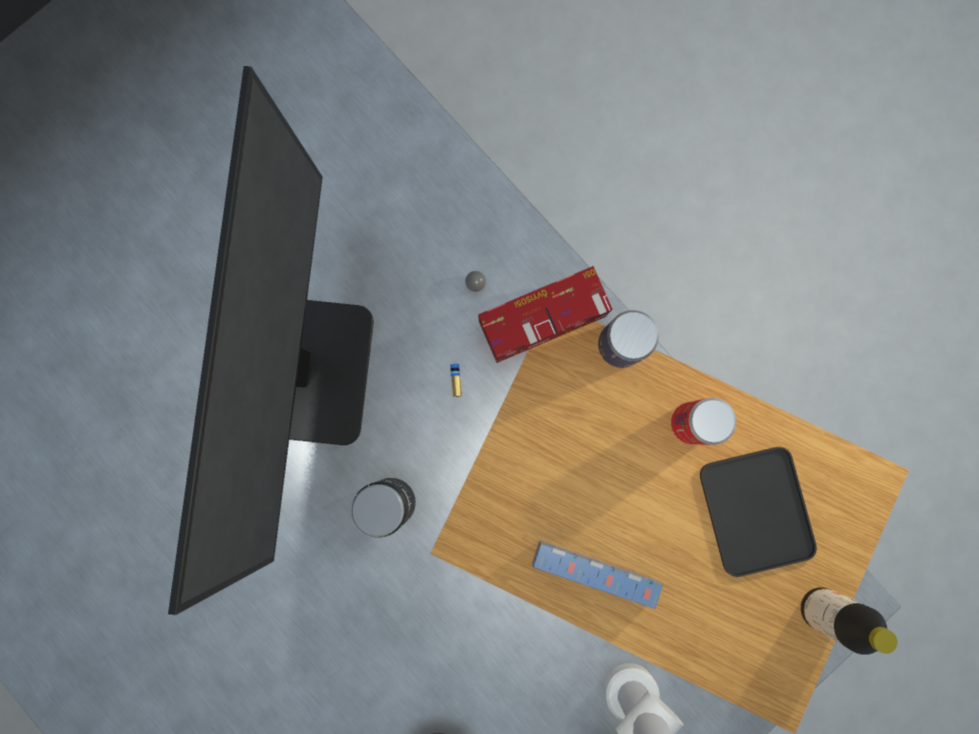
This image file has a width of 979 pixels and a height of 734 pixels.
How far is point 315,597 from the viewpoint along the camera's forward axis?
3.960ft

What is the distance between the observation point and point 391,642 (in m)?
1.200

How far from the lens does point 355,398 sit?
4.018 feet

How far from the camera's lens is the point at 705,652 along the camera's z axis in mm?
1195

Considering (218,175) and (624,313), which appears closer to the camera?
(624,313)

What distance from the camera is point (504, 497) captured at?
3.995ft

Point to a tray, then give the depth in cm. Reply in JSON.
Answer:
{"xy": [757, 511], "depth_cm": 121.0}

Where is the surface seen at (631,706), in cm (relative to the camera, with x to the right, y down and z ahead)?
(19.2, 45.9, 107.0)

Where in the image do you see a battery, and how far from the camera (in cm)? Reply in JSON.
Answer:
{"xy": [455, 379], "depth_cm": 122.2}

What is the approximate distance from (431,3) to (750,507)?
1.554m

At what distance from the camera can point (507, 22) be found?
6.790ft

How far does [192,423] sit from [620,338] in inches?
26.38

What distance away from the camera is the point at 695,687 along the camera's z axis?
1.191 m

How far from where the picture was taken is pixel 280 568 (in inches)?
47.69

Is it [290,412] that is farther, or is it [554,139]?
[554,139]

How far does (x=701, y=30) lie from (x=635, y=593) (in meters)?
1.548

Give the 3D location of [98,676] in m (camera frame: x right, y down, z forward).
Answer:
(-0.591, 0.468, 1.198)

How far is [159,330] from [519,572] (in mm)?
677
